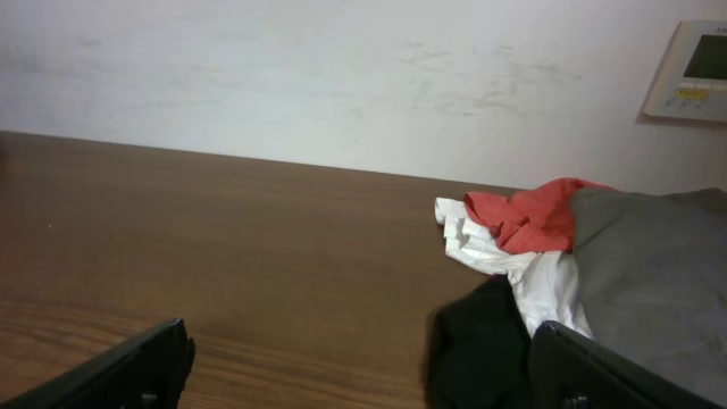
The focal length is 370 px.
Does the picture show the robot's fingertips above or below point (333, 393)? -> above
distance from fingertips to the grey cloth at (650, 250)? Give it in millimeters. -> 400
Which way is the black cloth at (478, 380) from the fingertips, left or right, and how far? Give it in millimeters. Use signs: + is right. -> +85
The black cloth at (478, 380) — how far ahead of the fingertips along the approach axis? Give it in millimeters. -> 116
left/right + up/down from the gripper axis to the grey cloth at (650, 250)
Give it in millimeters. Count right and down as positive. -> [+290, +125]
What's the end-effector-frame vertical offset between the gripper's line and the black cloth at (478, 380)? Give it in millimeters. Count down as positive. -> +154
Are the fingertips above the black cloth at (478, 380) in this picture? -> yes
